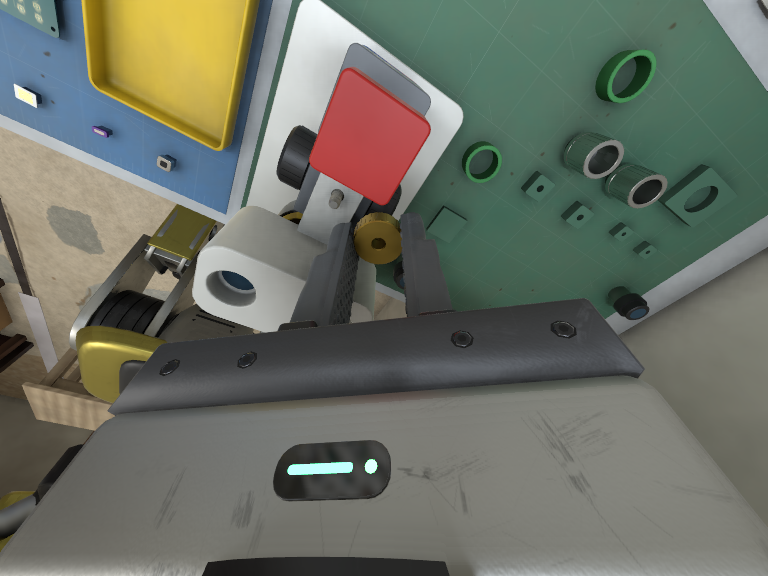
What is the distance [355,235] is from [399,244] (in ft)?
0.075

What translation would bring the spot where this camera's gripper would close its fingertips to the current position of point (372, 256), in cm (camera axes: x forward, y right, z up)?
(-0.3, -0.3, -1.2)

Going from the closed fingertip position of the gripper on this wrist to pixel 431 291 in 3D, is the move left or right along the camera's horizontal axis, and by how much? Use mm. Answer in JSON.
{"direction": "right", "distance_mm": 19}

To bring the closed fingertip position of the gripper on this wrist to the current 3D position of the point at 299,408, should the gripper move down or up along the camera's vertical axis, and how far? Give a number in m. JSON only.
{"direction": "down", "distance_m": 0.053}

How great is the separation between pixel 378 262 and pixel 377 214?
0.025 metres

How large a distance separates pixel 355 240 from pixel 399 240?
0.074 ft

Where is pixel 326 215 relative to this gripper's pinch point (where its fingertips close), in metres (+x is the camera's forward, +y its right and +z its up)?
(0.013, -0.031, 0.014)

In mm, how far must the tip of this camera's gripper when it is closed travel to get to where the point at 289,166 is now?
65

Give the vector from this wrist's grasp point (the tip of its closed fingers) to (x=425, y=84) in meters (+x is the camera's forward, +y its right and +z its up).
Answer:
(0.076, 0.037, 0.138)

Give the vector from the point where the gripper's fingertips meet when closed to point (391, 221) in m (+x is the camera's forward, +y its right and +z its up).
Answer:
(-0.013, 0.006, 0.004)

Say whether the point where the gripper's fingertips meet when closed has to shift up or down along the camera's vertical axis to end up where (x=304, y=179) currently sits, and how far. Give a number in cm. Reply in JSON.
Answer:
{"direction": "up", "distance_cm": 3.3}

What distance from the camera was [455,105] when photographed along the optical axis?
235 mm

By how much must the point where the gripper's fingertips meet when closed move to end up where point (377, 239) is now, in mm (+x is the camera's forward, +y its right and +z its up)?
(2, -1, -2)

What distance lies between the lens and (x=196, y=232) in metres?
0.502

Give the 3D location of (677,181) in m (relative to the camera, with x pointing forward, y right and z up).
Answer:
(0.296, 0.315, 0.114)

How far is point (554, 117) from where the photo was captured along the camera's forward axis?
0.259 metres

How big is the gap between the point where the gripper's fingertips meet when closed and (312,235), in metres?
0.048

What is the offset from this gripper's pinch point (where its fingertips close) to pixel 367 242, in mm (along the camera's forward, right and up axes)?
(-8, -6, -6)

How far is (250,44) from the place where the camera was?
0.731 feet

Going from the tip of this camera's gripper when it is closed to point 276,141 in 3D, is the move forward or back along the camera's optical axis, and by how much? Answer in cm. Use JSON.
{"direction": "forward", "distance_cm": 10.3}
